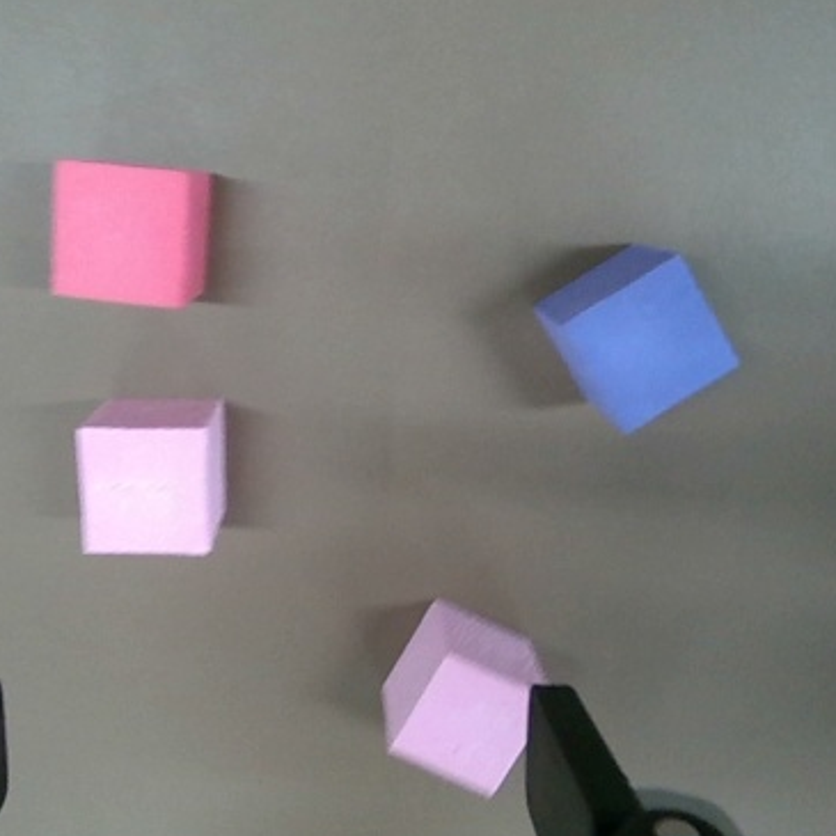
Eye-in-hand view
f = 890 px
If the light blue block near (637, 333) should be pushed toward the pink cube near (454, 692), do the fingers go on its right or left side in the camera image? -> Right
Passing an item from the spot of the light blue block near (637, 333) to the spot of the pink cube near (454, 692), which image direction does it move: left or right? -> Left
To crop the light blue block near (637, 333) out of the photo while keeping the pink cube near (454, 692), which edge should you trim from: top or bottom? -> Top
